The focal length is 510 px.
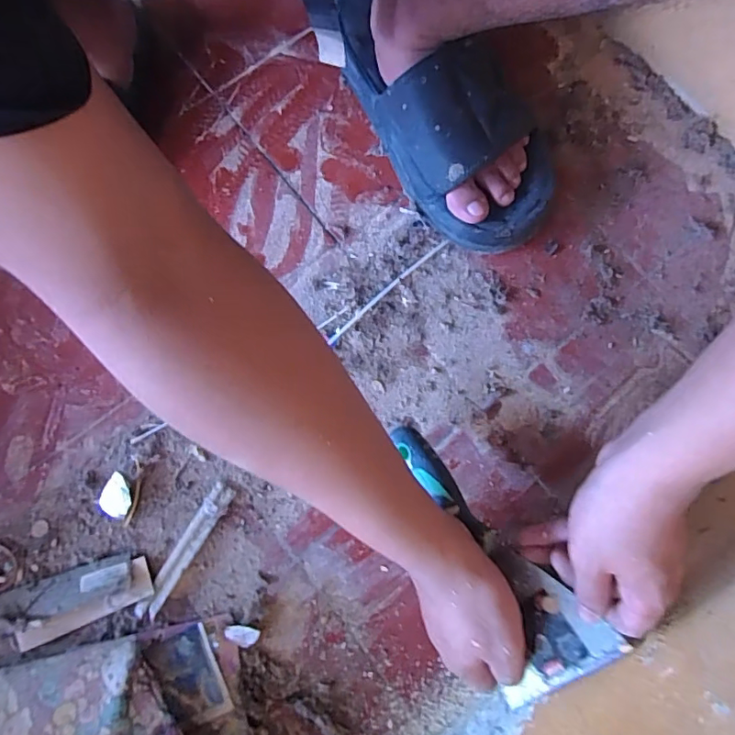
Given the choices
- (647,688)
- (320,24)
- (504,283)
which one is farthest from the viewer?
(504,283)

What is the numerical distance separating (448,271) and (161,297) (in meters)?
0.310

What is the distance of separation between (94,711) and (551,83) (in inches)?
26.36

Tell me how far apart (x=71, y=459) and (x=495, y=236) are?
1.358 feet

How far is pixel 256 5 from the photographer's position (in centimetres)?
53.2

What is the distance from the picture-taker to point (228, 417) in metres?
0.239

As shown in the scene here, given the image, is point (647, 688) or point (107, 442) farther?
point (107, 442)

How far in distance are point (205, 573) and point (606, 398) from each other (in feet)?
1.216

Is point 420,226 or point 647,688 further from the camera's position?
point 420,226

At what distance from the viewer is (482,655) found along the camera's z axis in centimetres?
30.9

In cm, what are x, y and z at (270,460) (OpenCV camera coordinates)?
(-4.8, 4.6, 25.3)

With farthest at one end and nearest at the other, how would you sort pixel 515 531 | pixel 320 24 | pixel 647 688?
pixel 515 531
pixel 320 24
pixel 647 688

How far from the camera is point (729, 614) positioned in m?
0.293

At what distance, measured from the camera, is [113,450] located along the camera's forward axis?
0.441m

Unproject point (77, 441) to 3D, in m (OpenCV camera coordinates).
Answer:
(-0.249, 0.064, 0.442)

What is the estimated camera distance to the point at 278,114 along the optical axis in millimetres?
507

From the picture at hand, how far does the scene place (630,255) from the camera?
475 millimetres

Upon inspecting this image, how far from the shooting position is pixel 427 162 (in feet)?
1.464

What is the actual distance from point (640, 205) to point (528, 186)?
118mm

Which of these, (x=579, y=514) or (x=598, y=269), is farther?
(x=598, y=269)

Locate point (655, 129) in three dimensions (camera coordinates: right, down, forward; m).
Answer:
(0.281, -0.232, 0.503)

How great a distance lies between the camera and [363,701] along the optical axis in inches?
15.73

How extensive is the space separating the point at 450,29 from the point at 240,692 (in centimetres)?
52.0
